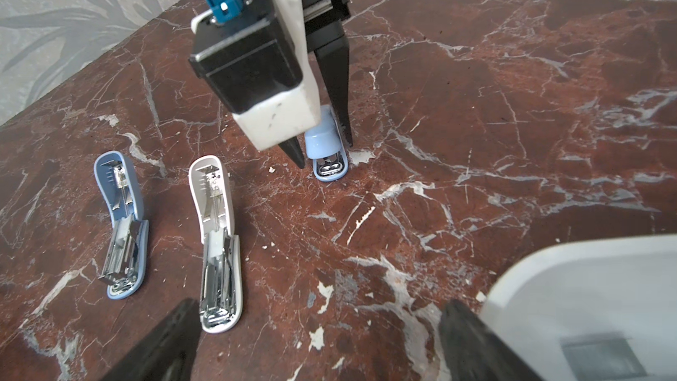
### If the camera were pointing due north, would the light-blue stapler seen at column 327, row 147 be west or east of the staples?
west

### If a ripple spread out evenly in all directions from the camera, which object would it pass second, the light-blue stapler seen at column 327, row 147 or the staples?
the light-blue stapler

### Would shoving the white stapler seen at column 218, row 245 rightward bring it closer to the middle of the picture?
yes

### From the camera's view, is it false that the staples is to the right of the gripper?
no

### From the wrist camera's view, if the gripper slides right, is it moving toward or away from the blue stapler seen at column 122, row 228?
away from

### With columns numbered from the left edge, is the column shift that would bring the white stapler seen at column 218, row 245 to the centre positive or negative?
positive

